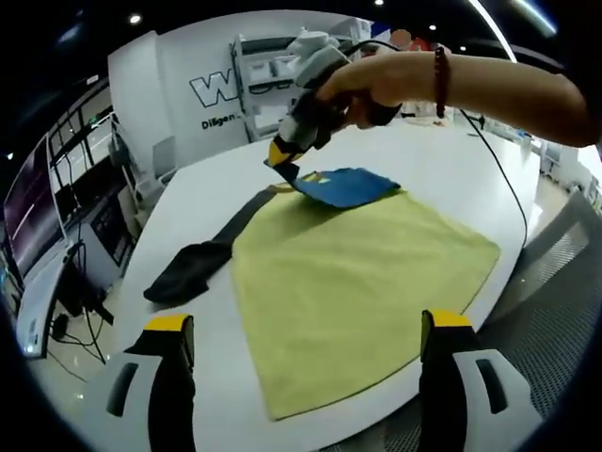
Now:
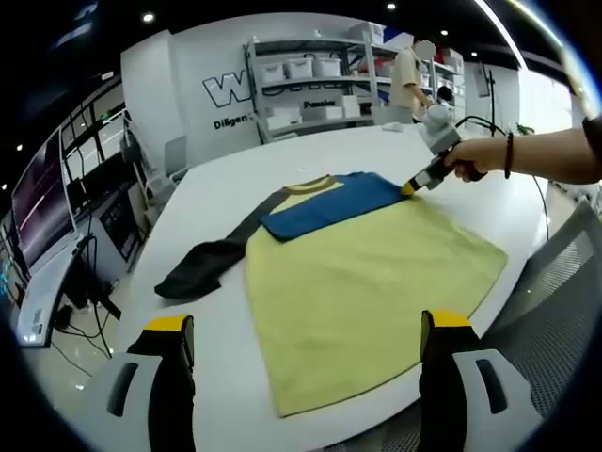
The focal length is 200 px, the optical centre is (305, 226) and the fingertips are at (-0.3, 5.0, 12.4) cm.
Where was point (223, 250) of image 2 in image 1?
[210, 252]
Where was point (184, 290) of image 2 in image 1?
[173, 294]
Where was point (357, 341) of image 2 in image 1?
[349, 340]
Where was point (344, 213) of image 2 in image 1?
[333, 209]
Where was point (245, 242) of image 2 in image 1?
[231, 243]
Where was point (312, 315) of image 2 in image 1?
[303, 316]
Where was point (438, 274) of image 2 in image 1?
[430, 269]
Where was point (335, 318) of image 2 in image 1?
[326, 318]
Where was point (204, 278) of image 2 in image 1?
[192, 281]
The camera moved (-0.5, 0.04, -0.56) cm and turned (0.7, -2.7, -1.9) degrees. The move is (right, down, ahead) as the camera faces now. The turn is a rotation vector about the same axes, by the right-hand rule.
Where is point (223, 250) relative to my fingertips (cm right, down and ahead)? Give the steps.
Match in image 1: (210, 252)
Lens distortion: small
Corrected for the turn = (210, 252) rotated by (-0.7, 2.7, 1.9) degrees = (220, 251)
Disparity in x = 220 - 223 = -3 px, too small to triangulate
Estimated depth ≈ 29.5 cm
Right of the camera ≈ -12.9 cm
Down from the camera ≈ 3.9 cm
Offset = (right, down, depth) - fingertips = (-12.9, 3.9, 29.5) - (-0.3, 5.0, 12.4) = (-12.6, -1.1, 17.1) cm
Is that point where the fingertips would close? no
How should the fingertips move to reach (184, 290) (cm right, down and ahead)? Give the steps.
Match in image 1: (173, 294)
Lens distortion: too large to triangulate
Estimated depth ≈ 23.6 cm
Right of the camera ≈ -17.2 cm
Down from the camera ≈ 9.1 cm
Offset = (right, down, depth) - fingertips = (-17.2, 9.1, 23.6) - (-0.3, 5.0, 12.4) = (-16.9, 4.1, 11.2) cm
Is that point where the fingertips would close? no
